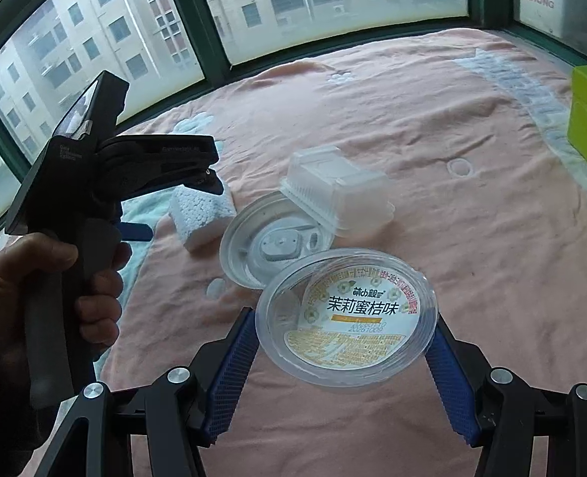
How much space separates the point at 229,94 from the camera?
0.506m

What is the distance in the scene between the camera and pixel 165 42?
1.661 feet

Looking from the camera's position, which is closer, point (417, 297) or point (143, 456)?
point (417, 297)

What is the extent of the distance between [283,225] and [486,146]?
21.0 centimetres

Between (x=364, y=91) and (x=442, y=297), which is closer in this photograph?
(x=442, y=297)

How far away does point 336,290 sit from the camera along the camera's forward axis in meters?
0.127

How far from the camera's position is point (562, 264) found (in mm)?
157

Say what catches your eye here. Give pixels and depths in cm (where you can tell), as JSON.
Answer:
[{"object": "yellow label", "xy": [348, 317], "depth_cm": 11.8}, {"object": "clear plastic box", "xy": [337, 190]}]

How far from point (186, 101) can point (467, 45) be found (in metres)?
0.557

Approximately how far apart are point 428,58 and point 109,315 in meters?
0.528

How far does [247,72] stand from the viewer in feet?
1.828

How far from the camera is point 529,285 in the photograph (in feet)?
0.522

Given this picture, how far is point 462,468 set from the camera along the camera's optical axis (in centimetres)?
11.2

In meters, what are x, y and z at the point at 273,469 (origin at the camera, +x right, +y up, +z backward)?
(-0.018, -0.134, -0.146)

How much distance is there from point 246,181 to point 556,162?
0.314 m

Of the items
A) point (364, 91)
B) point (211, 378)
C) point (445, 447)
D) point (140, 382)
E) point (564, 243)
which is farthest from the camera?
point (364, 91)

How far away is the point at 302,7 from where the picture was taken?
0.497 m

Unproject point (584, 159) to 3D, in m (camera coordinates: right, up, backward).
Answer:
(0.285, 0.080, -0.199)
